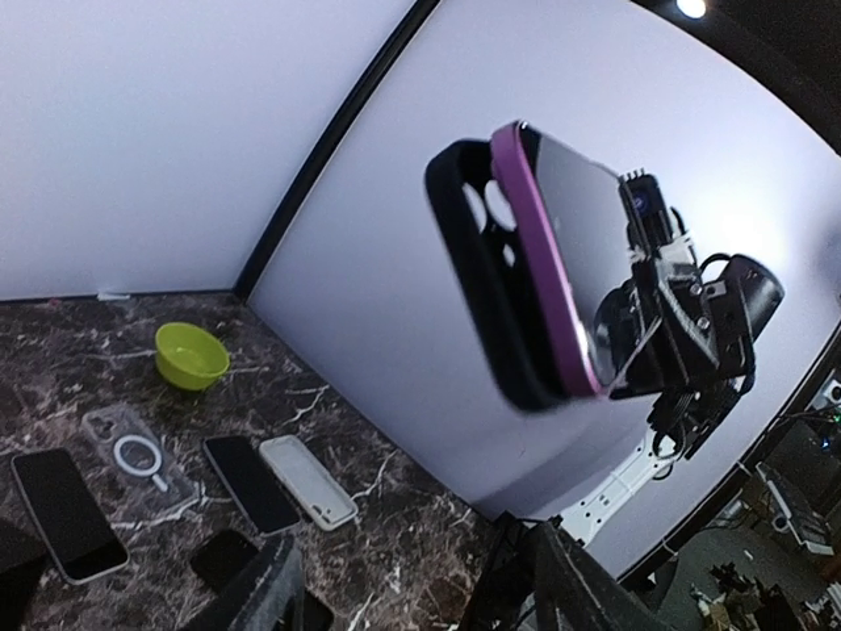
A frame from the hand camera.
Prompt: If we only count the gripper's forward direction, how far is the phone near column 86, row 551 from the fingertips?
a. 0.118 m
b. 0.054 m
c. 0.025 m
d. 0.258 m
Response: a.

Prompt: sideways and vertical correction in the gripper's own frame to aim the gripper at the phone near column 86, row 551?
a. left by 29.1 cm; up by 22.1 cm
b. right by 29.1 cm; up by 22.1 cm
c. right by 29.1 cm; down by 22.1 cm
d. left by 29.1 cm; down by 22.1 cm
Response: d.

